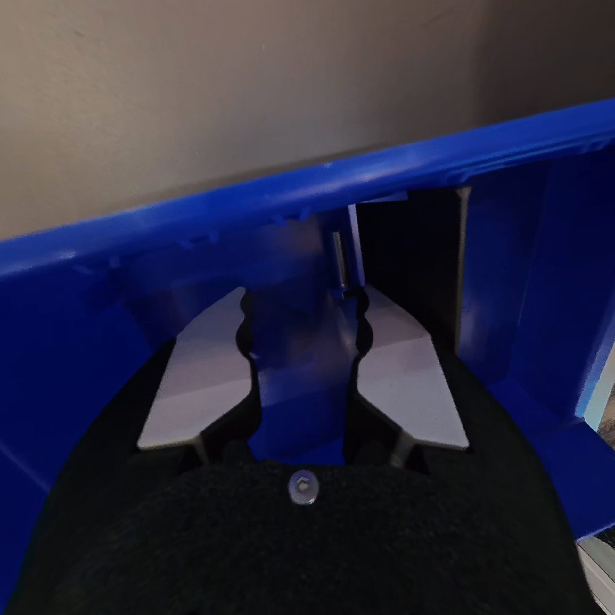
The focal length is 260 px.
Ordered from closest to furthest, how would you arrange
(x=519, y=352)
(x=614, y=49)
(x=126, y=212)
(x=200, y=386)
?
(x=126, y=212) < (x=200, y=386) < (x=614, y=49) < (x=519, y=352)

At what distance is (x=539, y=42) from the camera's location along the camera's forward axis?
0.432 feet

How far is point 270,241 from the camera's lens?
0.460ft

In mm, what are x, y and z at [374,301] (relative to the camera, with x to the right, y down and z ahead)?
(29, -3, 112)

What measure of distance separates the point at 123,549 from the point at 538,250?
24.6 centimetres

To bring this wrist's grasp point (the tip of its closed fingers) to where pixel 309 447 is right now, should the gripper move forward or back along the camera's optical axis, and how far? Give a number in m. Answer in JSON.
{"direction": "forward", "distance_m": 0.070}

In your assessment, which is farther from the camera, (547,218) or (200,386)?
(547,218)

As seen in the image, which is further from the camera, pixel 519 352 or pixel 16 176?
pixel 519 352

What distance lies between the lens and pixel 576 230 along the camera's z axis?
6.11 inches

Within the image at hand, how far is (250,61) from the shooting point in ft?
0.359

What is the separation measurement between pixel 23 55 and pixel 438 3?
17.0 centimetres

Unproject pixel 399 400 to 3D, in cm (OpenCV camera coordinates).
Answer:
(2.5, 2.5, 7.0)

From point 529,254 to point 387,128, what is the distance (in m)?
0.139

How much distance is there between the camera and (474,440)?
0.061 m

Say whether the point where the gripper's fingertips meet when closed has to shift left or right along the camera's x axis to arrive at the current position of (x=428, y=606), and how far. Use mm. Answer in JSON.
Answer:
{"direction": "right", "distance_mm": 18}

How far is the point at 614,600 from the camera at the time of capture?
2667 mm

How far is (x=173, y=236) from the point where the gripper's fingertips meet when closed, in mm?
102

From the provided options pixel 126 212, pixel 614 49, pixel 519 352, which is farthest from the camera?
pixel 519 352

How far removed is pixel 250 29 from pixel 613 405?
299.4 centimetres

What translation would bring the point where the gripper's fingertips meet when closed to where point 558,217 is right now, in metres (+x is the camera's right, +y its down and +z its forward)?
(0.159, -0.047, 0.019)

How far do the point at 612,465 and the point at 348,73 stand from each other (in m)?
0.283

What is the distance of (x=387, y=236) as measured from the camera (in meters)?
0.105

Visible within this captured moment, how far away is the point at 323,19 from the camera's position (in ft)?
0.359

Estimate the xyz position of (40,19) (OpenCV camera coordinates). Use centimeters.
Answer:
(-9.5, -10.3, 9.2)

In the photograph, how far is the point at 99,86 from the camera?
102mm

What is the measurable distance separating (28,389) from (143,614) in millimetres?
83

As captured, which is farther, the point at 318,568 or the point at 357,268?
the point at 357,268
